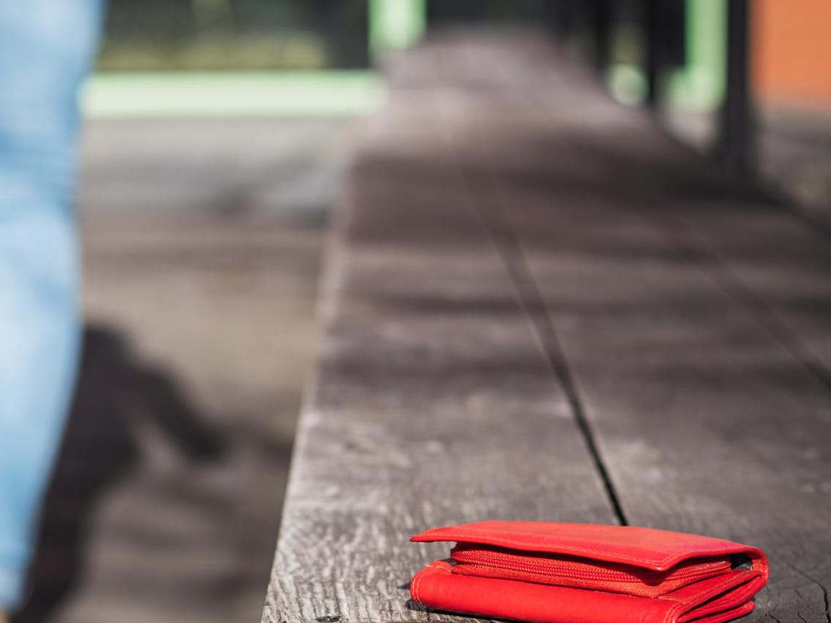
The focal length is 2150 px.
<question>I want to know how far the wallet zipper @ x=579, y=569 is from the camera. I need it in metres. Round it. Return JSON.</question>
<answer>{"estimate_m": 0.87}</answer>
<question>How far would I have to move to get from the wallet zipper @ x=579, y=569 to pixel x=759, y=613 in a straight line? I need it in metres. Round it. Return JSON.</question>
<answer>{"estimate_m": 0.08}</answer>
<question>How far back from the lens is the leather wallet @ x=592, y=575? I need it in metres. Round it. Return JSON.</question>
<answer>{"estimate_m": 0.87}</answer>
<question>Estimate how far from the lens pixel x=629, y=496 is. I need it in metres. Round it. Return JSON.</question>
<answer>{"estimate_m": 1.01}</answer>
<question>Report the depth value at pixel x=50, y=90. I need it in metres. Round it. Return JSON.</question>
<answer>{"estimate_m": 1.25}</answer>
